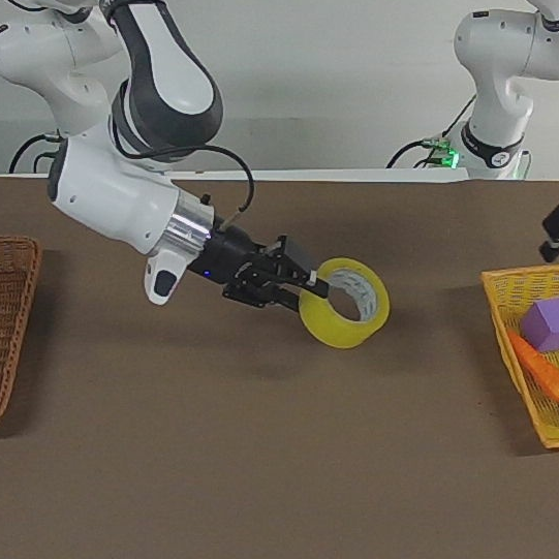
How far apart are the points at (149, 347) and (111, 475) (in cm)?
21.3
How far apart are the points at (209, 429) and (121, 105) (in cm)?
48.6
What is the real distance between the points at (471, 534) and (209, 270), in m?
0.502
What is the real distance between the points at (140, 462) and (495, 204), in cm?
79.7
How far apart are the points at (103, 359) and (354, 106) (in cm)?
118.8
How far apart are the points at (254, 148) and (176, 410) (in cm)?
120.7
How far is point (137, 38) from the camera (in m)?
0.647
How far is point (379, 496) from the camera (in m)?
0.887
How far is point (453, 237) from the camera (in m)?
1.172
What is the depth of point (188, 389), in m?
0.978
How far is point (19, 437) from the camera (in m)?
0.924
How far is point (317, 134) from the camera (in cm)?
194.5
